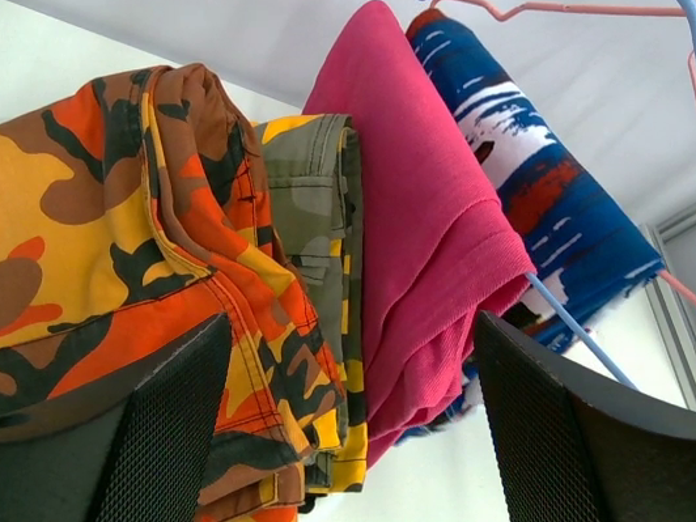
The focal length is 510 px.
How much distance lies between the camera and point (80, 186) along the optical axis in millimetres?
325

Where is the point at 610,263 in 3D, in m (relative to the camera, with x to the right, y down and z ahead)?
(0.153, 0.002, 0.293)

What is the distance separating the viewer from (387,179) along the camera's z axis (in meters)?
0.337

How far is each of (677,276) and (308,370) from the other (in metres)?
0.899

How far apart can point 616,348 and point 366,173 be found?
0.570 meters

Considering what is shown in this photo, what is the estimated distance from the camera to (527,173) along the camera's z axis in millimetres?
322

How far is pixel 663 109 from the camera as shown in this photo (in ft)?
2.349

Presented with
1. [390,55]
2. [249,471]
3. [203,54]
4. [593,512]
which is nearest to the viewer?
[593,512]

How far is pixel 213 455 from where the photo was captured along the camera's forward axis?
27.2 centimetres

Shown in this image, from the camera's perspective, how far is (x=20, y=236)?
321 millimetres

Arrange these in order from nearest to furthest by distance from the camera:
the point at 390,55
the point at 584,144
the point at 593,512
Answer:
the point at 593,512 < the point at 390,55 < the point at 584,144

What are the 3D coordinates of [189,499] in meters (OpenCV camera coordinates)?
(-0.035, 0.053, 0.113)

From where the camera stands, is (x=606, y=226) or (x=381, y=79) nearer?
(x=606, y=226)

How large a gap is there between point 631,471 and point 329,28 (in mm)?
627

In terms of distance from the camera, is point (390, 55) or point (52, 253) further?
point (390, 55)

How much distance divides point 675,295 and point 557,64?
0.460 m

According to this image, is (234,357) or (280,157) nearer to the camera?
(234,357)

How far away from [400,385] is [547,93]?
536 mm

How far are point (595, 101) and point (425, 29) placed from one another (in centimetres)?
43.2

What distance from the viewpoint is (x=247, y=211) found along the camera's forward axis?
0.347 metres

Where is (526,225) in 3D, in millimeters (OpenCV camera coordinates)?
(114, -23, 325)

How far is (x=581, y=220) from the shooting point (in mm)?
304

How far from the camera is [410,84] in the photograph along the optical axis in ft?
1.102
